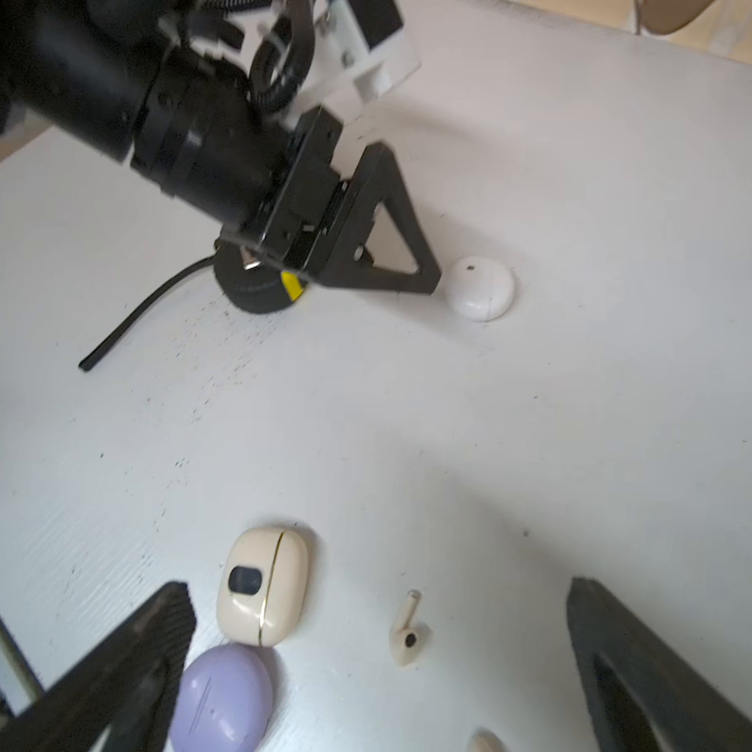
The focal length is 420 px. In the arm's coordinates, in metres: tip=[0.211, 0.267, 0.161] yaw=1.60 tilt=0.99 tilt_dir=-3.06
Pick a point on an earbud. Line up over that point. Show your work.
Earbud: pixel (404, 635)
Where the gripper would land: (398, 615)
Error right in the image: about 0.004 m
Error up in the image: about -0.009 m
Image right, in the arm's axes = (cos(yaw), sin(yaw)) = (cos(1.60), sin(1.60)) = (-0.029, 1.000)
Image up, in the arm's axes = (-sin(yaw), cos(yaw)) = (-1.000, -0.029)
Move = error right * image right + error up * image up = 0.004 * (-0.029, 1.000) + (-0.009) * (-1.000, -0.029) = (0.009, 0.004) m
Goal = tip + move = (0.211, 0.267) + (0.009, 0.004) = (0.220, 0.271) m
Distance to move = sqrt(0.009^2 + 0.004^2) = 0.010 m
Already lined up (within 0.02 m)? 0.010 < 0.02, so yes
